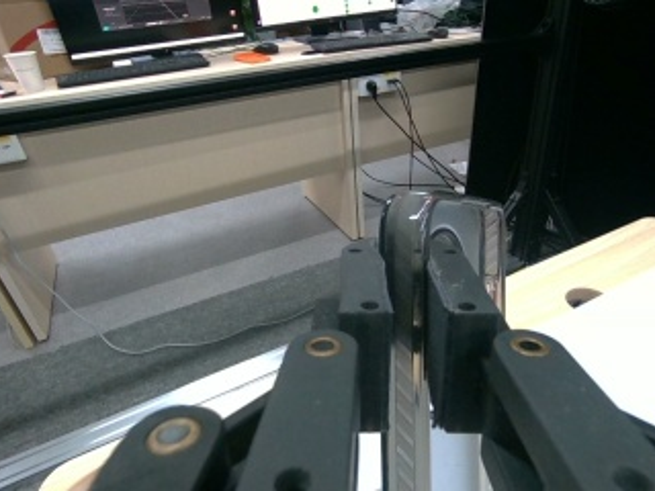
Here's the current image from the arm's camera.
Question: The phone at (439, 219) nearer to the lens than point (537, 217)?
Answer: yes

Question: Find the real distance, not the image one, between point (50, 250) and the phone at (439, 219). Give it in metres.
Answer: approximately 2.25 meters

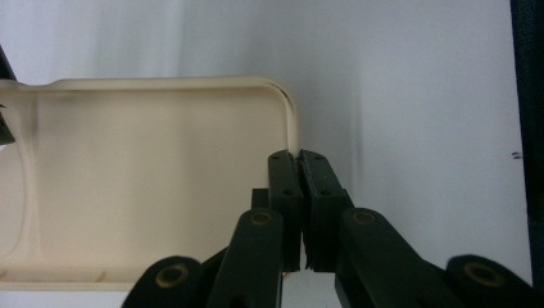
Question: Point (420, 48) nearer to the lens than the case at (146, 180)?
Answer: no

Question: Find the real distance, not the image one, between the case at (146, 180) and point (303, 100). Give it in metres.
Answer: approximately 0.09 meters

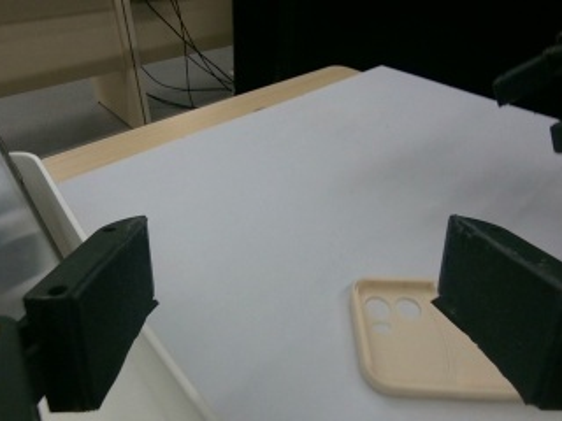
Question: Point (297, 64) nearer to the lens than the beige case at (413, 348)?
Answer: no

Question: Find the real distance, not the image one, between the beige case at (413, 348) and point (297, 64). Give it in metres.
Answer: approximately 1.42 meters

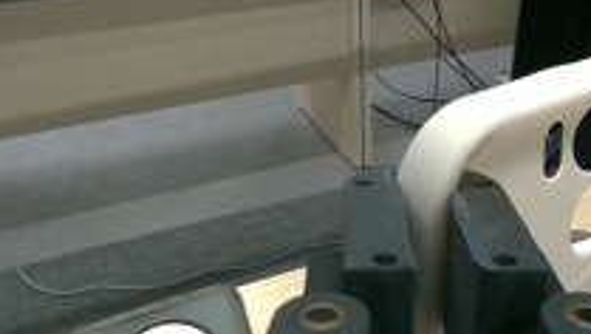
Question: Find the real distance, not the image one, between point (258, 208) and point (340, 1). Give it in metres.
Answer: approximately 0.64 meters

